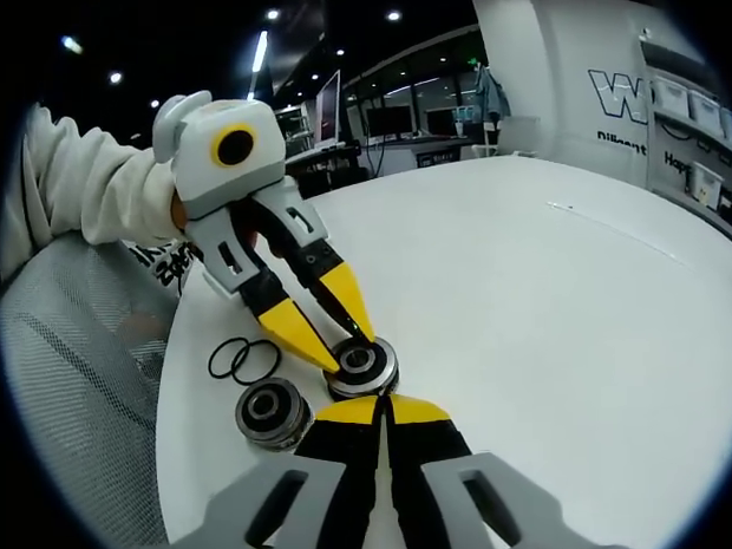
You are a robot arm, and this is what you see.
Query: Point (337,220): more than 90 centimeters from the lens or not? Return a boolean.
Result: false
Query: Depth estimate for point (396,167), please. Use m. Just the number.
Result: 2.244
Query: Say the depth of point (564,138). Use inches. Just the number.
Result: 30.5
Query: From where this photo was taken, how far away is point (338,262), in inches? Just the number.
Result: 5.8
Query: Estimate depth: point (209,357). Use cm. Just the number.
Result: 17.7
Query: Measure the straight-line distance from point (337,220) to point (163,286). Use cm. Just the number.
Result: 29.7
